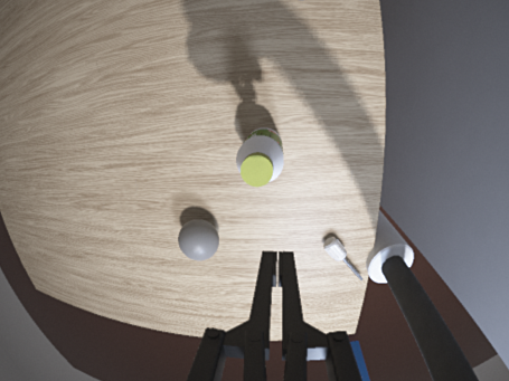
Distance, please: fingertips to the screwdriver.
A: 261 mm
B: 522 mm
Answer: A
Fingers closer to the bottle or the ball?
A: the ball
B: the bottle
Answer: B
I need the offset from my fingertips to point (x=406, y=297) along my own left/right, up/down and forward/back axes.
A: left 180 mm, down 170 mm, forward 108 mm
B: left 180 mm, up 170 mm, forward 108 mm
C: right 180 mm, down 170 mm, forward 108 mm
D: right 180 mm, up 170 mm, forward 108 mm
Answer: C
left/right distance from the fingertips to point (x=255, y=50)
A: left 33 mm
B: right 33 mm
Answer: A
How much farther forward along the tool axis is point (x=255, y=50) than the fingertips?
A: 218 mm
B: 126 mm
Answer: A
